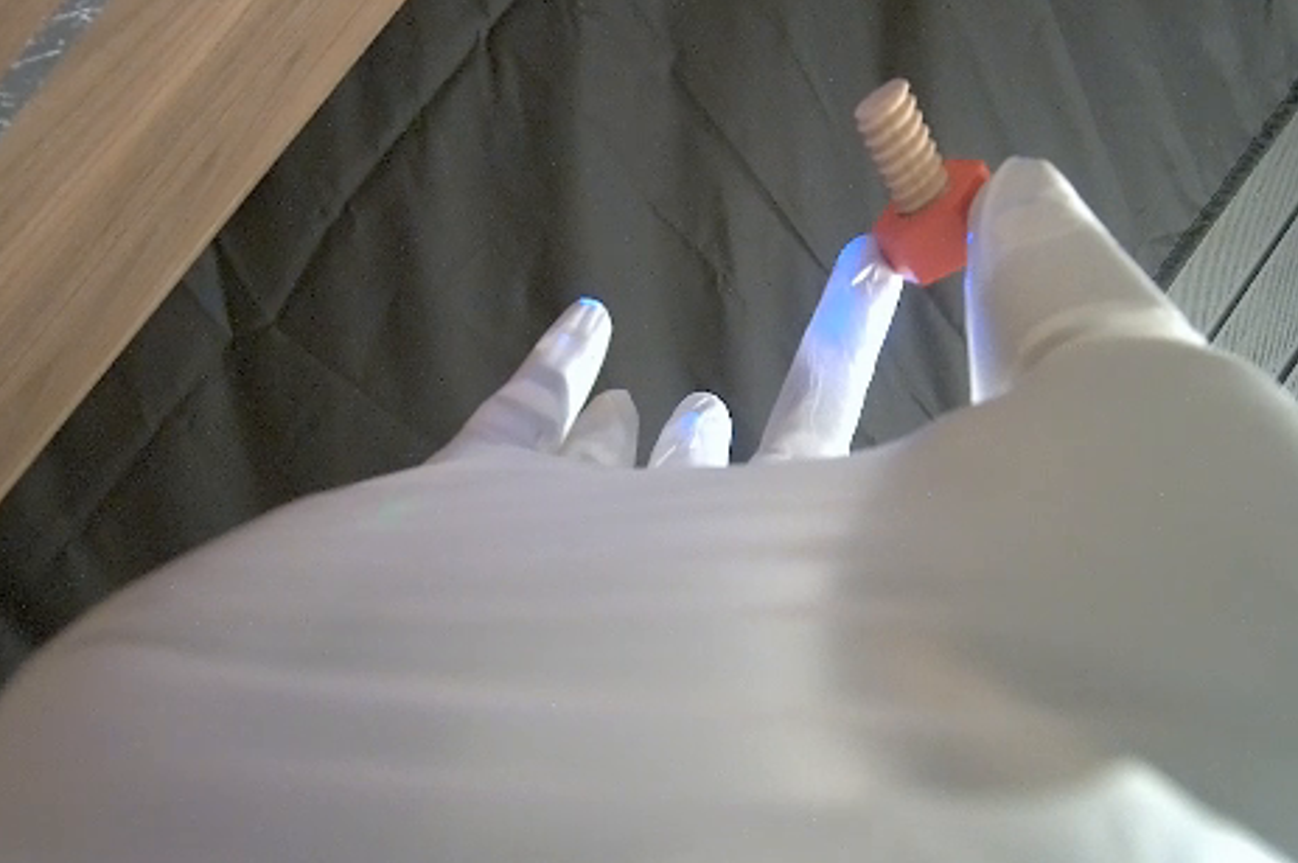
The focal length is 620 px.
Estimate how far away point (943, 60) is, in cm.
66.7
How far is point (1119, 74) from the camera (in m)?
0.752
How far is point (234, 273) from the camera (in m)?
0.488
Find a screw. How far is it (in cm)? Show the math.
Position in the image: (909, 180)
Edges: (875, 91), (927, 202)
Span in pixels = sqrt((927 - 875)**2 + (202 - 91)**2) = 123 px
Physical span ~ 2.3 cm
Depth = focal length * physical span / span in pixels = 620 * 2.3 / 123 = 11.6 cm
